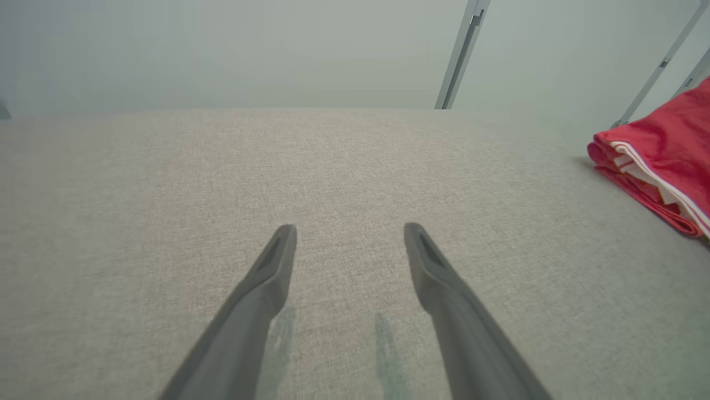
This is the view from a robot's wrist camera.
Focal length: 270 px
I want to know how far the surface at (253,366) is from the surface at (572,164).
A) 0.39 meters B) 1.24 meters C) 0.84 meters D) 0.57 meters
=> A
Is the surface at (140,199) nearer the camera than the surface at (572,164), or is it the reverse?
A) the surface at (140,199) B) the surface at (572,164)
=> A
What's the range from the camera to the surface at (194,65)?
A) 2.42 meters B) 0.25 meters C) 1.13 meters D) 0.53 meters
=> D
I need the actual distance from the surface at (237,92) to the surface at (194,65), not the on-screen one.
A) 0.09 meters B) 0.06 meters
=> A
